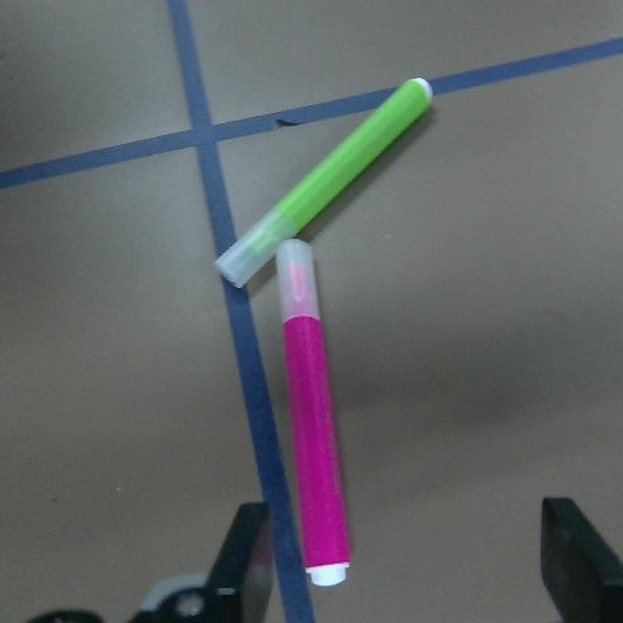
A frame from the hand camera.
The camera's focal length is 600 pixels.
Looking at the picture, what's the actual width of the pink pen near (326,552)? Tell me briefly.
To grasp the pink pen near (326,552), the gripper must open about 15 millimetres.
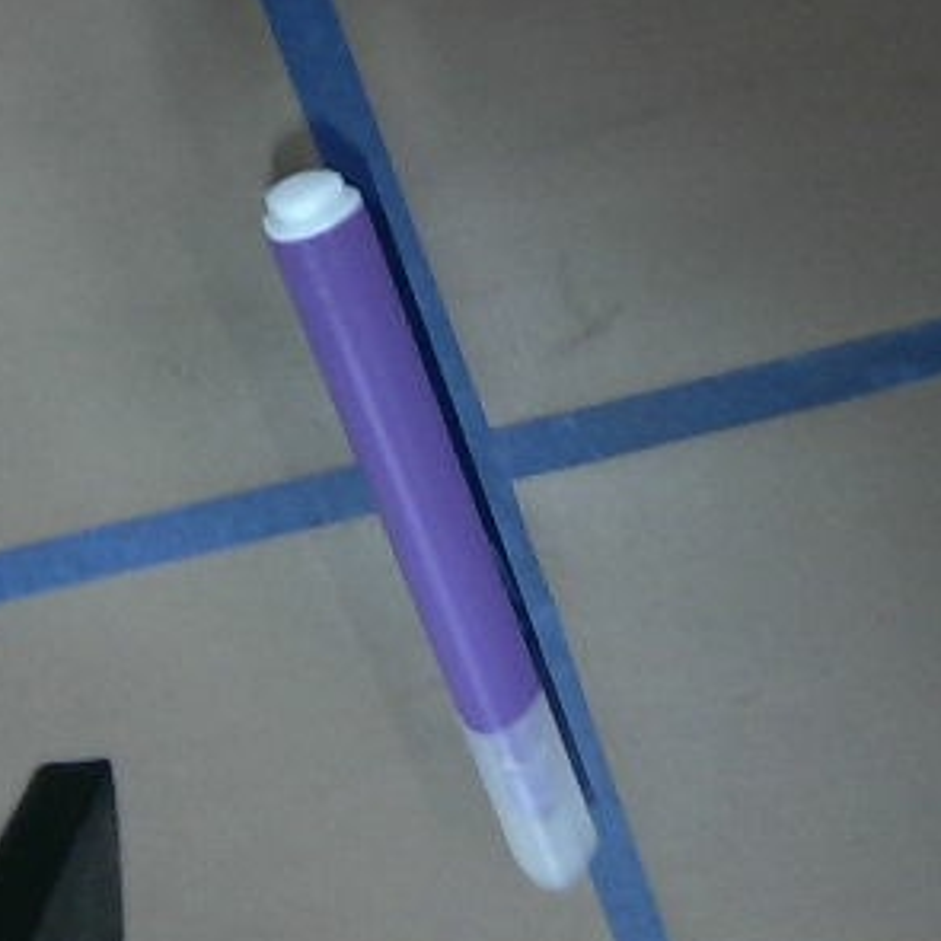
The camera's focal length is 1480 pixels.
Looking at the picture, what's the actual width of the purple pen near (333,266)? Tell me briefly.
To grasp the purple pen near (333,266), the gripper must open about 13 millimetres.
